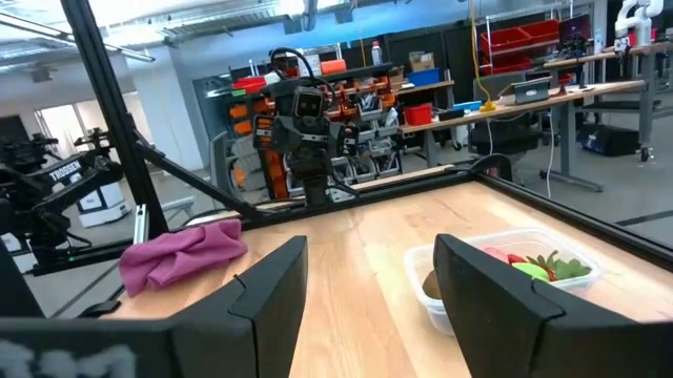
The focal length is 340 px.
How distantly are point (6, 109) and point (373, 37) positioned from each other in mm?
5047

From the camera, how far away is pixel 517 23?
4892 millimetres

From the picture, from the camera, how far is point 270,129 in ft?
1.87

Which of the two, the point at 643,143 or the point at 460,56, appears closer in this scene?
the point at 643,143

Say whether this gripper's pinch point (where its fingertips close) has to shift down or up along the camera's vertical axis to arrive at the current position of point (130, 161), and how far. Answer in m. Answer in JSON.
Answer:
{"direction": "up", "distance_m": 0.080}

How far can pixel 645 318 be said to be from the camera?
0.31 meters

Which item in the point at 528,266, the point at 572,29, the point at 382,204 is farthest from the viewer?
the point at 572,29

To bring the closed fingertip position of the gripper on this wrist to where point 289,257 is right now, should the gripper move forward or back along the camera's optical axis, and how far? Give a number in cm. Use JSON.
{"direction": "back", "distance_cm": 2.3}

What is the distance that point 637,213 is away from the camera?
2.13 meters

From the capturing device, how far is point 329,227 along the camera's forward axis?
68.1cm

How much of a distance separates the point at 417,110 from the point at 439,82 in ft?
8.78

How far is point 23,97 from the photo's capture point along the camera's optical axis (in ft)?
14.60

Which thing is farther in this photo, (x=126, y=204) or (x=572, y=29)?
(x=126, y=204)

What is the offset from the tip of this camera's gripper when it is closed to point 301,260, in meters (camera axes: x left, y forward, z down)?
(0.020, -0.020, 0.000)

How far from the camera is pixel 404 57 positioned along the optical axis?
4.94 m

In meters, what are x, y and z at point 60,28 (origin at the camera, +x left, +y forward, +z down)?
(3.252, 3.937, -1.898)

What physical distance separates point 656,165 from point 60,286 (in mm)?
5205

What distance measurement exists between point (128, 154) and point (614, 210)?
2750 millimetres

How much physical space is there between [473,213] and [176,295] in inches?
20.45

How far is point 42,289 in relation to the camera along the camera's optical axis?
2.95 meters

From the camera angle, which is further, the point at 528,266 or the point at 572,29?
the point at 572,29

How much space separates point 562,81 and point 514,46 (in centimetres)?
104.6

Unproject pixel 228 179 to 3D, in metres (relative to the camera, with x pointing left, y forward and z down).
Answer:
(0.766, 2.373, -0.083)

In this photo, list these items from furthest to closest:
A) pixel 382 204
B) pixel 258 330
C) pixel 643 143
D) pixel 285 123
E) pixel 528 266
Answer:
pixel 643 143 > pixel 382 204 > pixel 285 123 > pixel 528 266 > pixel 258 330

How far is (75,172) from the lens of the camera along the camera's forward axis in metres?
0.76

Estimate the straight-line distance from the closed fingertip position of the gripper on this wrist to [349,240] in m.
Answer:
0.50

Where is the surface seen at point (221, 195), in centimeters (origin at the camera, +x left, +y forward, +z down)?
(25.2, 73.1, 1.1)
